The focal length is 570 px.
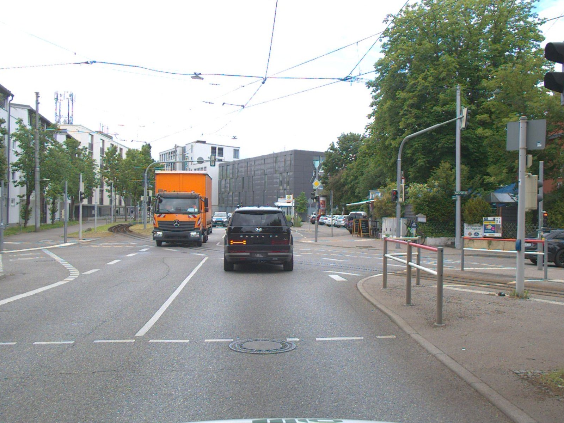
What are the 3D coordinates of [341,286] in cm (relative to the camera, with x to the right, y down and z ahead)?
(120, 145, 1163)

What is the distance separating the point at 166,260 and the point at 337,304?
11066 mm

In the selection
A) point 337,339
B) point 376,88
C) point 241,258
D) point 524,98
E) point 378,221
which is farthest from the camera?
point 376,88

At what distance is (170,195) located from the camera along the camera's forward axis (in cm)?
2749

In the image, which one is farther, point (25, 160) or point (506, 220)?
point (25, 160)

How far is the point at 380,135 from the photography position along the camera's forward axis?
146 feet

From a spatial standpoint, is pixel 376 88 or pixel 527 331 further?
pixel 376 88

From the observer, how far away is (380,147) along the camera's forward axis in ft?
149

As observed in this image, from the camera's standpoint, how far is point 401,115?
39730mm

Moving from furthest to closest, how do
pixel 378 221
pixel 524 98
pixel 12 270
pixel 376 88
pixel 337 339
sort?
pixel 376 88 > pixel 378 221 > pixel 524 98 > pixel 12 270 > pixel 337 339

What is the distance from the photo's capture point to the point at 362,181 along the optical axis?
63154 mm

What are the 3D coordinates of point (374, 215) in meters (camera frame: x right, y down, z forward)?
(6.86, 0.30, 42.60)

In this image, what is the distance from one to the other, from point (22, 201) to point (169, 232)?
32.9 m

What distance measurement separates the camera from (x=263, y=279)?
44.7 feet

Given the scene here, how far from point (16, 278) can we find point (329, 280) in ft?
27.2

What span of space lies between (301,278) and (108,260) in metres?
9.16

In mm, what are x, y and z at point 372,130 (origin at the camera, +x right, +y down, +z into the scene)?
(7484, -6383, 47173)

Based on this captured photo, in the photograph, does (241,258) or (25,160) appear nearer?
(241,258)

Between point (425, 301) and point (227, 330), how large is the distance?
3.64 metres

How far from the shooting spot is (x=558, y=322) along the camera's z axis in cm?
749

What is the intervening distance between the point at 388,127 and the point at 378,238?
837 cm

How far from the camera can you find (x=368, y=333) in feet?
23.3

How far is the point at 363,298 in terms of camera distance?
9913 mm
